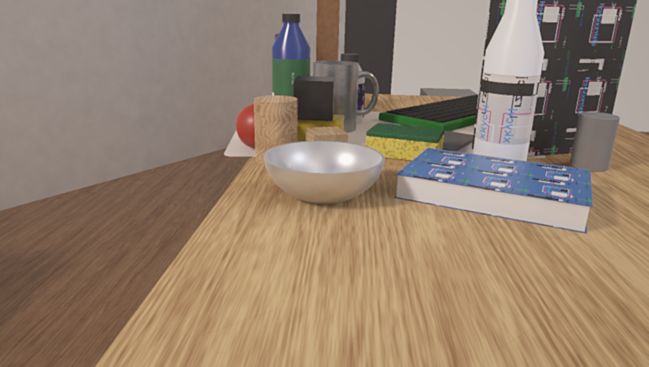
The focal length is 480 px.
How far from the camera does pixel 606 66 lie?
2.076 ft

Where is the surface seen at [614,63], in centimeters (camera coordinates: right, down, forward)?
(38.1, -15.7, 63.5)

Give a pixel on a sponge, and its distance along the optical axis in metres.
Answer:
(403,140), 0.602 metres

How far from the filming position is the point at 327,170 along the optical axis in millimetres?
525

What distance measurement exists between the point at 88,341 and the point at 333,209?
5.091 feet

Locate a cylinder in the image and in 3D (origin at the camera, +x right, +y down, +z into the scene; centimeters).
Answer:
(274, 123), at (-5.8, -7.0, 56.1)

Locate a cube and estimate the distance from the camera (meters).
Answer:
(314, 97), 0.639 meters

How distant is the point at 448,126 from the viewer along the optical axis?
764 mm

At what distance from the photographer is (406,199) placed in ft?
1.57

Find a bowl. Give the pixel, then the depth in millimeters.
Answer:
(324, 162), 528 millimeters

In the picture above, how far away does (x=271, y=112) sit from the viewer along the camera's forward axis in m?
0.56

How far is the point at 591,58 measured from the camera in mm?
621

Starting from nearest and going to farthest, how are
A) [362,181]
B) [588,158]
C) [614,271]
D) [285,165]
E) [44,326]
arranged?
[614,271]
[362,181]
[285,165]
[588,158]
[44,326]

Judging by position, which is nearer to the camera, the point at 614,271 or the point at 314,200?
the point at 614,271

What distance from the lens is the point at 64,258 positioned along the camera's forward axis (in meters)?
2.22

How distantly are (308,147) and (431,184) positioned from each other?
141 mm

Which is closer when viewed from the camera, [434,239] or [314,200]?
[434,239]

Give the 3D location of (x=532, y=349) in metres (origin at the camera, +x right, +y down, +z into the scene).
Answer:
(0.114, 0.091, 0.266)

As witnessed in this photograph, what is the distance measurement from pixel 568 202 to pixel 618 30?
34.2 cm

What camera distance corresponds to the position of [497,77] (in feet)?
1.72

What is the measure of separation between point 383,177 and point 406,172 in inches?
2.66
